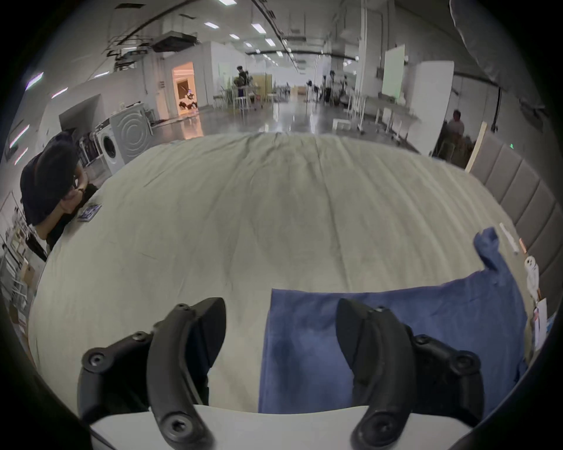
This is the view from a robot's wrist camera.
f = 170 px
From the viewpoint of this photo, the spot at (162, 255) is 8.7 inches away.
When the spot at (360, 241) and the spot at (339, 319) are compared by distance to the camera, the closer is the spot at (339, 319).
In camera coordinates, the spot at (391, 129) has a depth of 115.0 inches.
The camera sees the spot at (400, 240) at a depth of 9.4 inches.
